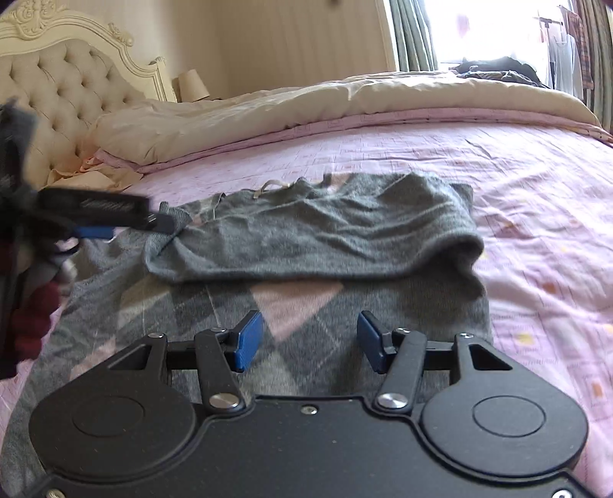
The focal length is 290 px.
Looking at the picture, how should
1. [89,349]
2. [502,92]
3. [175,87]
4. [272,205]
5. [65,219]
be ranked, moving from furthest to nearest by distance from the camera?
1. [175,87]
2. [502,92]
3. [272,205]
4. [89,349]
5. [65,219]

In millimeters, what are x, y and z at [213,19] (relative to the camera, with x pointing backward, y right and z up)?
(-1865, -888, 2120)

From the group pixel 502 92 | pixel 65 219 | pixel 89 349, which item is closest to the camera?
pixel 65 219

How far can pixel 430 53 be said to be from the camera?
5.861 feet

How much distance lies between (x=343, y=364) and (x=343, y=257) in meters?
0.091

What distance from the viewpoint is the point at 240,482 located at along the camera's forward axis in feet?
0.114

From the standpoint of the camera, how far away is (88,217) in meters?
0.143

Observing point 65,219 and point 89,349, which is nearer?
point 65,219

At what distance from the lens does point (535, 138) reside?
15.95 inches

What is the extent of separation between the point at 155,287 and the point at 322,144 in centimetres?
43.2

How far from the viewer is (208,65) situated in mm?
1904

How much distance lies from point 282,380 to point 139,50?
1.925m

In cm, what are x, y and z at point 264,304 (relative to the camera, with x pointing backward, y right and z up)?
(-19.3, -3.1, -3.7)

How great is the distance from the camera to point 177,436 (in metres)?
0.042

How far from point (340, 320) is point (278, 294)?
0.166 feet

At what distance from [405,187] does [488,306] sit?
14.2cm

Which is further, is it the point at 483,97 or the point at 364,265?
the point at 483,97

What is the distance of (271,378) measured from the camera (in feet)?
0.476

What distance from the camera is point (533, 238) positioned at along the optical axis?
0.192 metres

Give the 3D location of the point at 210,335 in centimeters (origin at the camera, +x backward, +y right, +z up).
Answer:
(-9.1, -3.4, -2.9)

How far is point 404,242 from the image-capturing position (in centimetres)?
20.3

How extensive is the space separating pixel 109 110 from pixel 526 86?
5.449 feet

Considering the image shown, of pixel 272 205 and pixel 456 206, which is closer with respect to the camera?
pixel 456 206
